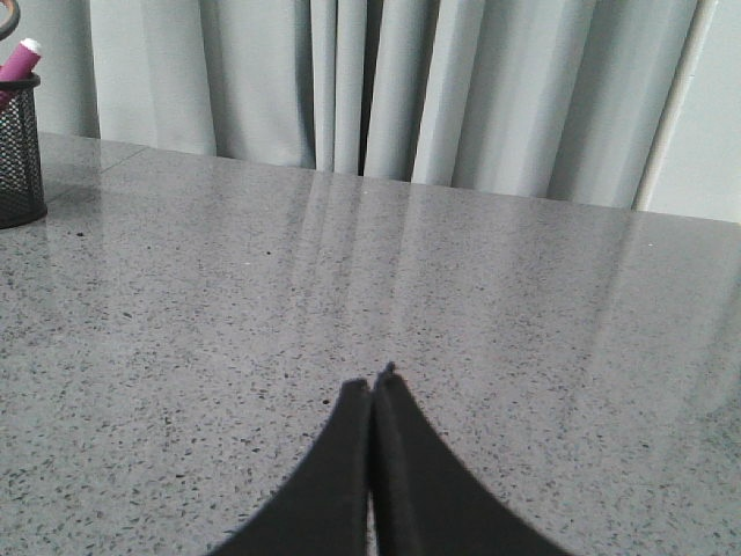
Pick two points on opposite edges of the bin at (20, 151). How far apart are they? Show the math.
Physical size ≈ 9.8 cm
Opposite edges: (23, 80), (23, 224)
Apparent size = 224 − 80 = 144 px
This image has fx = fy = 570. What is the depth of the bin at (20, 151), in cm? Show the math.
Distance = focal length × physical size / apparent size = 570 × 9.8 / 144 = 38.8 cm
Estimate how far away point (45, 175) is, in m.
0.51
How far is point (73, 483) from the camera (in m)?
0.20
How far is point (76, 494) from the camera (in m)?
0.20
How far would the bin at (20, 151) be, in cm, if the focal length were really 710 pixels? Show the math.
Distance = focal length × physical size / apparent size = 710 × 9.8 / 144 = 48.3 cm
